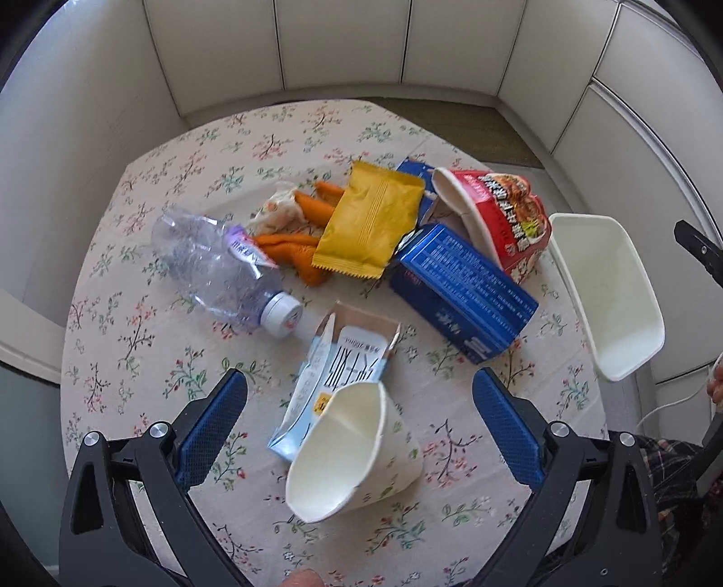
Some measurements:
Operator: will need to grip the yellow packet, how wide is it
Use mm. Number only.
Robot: 62
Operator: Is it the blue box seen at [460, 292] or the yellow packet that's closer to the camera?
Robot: blue box
